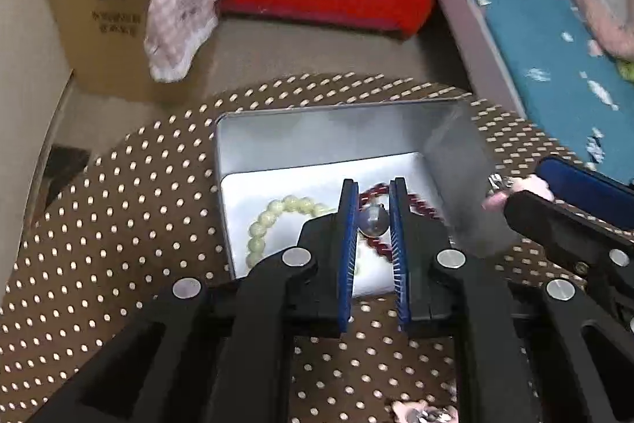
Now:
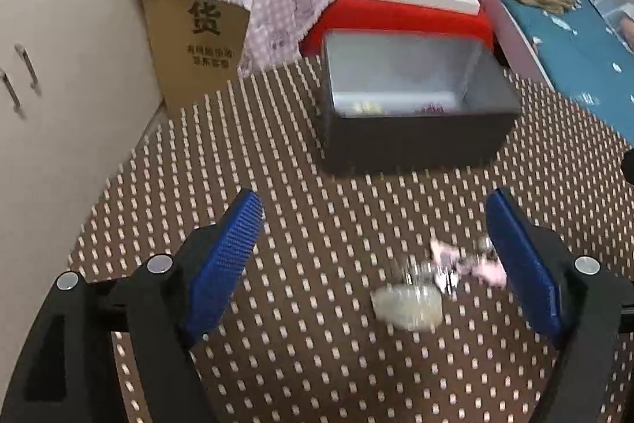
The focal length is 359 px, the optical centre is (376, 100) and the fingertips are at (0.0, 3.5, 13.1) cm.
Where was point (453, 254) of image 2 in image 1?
[419, 409]
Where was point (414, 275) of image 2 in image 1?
out of view
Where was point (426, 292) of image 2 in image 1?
out of view
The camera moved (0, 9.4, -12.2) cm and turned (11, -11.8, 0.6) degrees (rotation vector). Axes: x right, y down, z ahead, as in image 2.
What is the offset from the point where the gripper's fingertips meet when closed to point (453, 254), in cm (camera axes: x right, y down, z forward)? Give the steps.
Same point in image 1: (419, 409)
Lens distortion: too large to triangulate
Depth ≈ 22.3 cm
Right of the camera ≈ 5.3 cm
Down from the camera ≈ 10.5 cm
From the fingertips = (right, down, depth) - fingertips = (5.3, 10.5, 22.3) - (0.0, 3.5, 13.1) = (5.3, 7.0, 9.2) cm
Between the fingers? no
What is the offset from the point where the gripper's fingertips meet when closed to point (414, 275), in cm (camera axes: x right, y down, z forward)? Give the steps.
Same point in image 1: out of view, so can't triangulate
Depth ≈ 20.9 cm
Right of the camera ≈ 2.5 cm
Down from the camera ≈ 11.2 cm
From the fingertips = (right, down, depth) - fingertips = (2.5, 11.2, 20.9) - (0.0, 3.5, 13.1) = (2.5, 7.7, 7.8) cm
Between the fingers? no
